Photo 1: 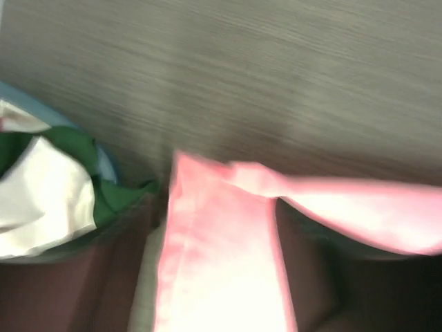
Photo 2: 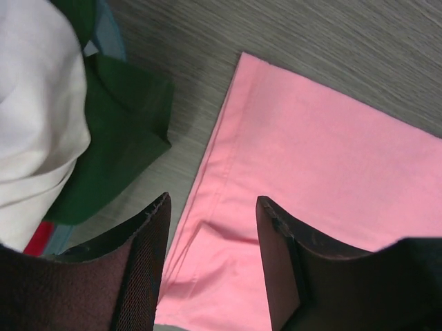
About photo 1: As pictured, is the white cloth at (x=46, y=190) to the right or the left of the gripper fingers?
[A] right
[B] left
B
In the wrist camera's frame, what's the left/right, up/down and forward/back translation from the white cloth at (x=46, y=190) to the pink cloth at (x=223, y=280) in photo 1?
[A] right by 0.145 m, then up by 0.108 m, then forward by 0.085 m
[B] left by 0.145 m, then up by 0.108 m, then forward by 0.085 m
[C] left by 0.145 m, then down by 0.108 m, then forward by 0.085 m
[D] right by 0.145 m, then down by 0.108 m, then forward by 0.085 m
D
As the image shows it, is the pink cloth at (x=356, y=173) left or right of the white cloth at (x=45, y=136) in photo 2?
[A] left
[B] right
B
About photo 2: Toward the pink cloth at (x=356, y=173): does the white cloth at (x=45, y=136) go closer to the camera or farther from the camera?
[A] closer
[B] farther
B
